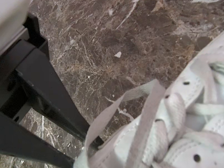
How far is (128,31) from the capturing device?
26.2cm

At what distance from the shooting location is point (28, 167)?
26.3 cm

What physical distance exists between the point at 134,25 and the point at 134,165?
206mm

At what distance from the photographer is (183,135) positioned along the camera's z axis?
9.2cm

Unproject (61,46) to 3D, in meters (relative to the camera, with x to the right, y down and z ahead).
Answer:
(-0.090, -0.061, 0.344)

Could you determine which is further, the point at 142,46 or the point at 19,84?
the point at 142,46

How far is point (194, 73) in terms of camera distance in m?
0.107

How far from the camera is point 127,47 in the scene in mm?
252

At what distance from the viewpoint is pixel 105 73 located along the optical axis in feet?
0.833

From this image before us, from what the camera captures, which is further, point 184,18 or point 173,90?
point 184,18

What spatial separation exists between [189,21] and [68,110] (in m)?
0.167

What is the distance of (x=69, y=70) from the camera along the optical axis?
0.302 m

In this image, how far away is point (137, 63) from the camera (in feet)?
0.754

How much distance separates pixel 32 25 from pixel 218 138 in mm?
131

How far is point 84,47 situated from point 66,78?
0.179 ft

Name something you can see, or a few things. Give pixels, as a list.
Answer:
- laces (144,131)

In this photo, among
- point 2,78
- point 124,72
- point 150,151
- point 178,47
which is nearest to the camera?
point 150,151

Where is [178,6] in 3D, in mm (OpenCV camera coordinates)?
(78, -85, 233)
